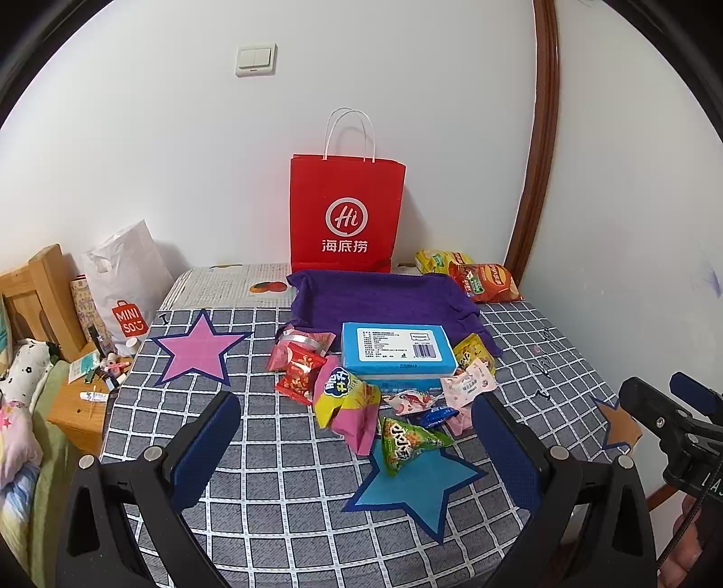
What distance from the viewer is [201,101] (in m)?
0.406

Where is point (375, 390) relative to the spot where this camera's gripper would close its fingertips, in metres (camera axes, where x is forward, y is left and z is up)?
(0.231, -0.025, -0.068)

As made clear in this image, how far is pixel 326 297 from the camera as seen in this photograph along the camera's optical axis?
0.565 metres

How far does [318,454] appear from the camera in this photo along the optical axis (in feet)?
0.949

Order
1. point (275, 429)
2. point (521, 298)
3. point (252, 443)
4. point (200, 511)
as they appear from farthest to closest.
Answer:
point (521, 298)
point (275, 429)
point (252, 443)
point (200, 511)

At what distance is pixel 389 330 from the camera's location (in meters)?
0.401

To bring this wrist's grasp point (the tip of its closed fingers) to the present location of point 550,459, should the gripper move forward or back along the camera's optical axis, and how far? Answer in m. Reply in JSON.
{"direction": "back", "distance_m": 0.072}

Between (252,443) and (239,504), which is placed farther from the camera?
(252,443)

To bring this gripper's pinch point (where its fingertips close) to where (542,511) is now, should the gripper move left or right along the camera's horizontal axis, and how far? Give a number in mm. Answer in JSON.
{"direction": "right", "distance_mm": 45}

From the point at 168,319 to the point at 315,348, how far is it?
311mm

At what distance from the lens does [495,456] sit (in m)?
0.081

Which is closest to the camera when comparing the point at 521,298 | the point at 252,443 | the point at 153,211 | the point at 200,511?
the point at 200,511

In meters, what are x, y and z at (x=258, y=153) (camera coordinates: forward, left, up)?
(0.519, 0.221, 0.359)

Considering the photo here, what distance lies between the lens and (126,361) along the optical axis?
21.57 inches

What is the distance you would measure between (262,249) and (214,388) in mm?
411

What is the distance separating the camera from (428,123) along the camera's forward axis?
54.9cm

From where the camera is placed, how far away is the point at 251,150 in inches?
20.13

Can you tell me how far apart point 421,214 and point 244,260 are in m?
0.477

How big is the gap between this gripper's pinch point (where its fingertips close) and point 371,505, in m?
0.200

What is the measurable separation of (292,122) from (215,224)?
0.301 metres

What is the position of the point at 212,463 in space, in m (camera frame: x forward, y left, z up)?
(0.075, 0.049, -0.051)

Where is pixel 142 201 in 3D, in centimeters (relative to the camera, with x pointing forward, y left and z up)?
(49.5, 53.4, 28.0)

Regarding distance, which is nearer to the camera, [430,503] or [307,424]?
[430,503]

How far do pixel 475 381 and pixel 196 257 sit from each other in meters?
0.681

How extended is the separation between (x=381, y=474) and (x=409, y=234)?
23.80 inches

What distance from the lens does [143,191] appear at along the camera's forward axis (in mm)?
483

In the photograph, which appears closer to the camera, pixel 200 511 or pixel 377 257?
pixel 200 511
